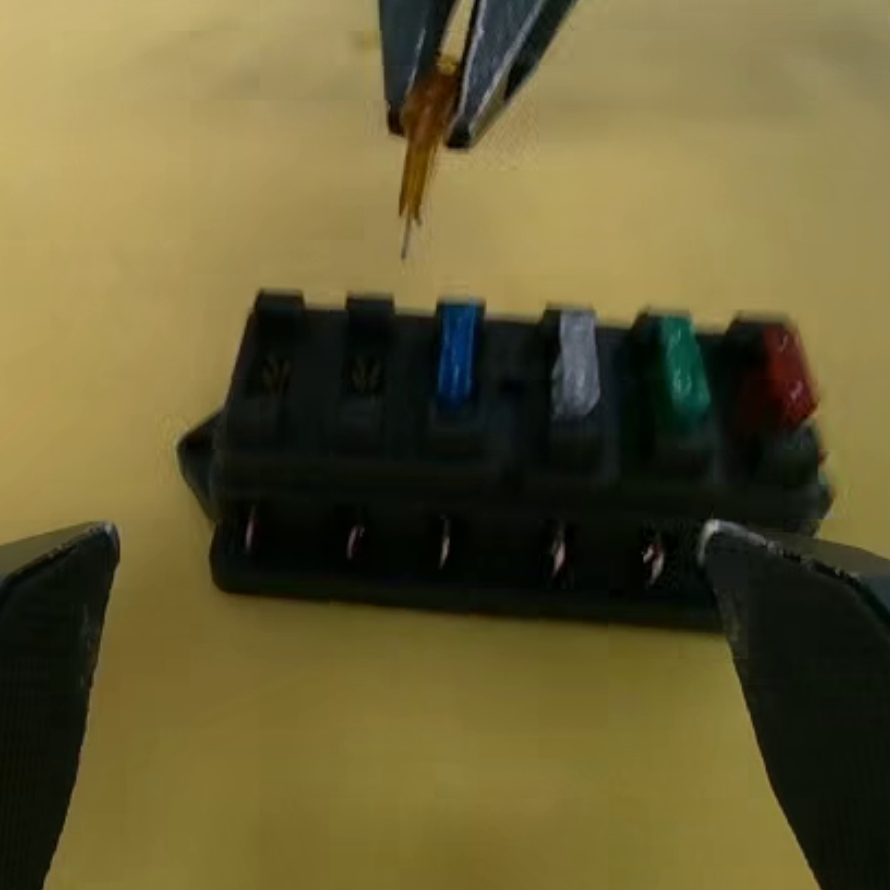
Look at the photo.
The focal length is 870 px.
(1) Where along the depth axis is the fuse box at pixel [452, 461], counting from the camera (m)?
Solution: 0.129 metres
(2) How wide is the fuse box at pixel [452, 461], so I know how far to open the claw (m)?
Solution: 0.048 metres
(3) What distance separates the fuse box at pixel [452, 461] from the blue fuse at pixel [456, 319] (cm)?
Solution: 2.4 centimetres
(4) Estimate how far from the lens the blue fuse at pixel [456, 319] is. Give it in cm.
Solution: 13.7 centimetres
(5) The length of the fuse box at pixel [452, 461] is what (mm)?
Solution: 102 millimetres
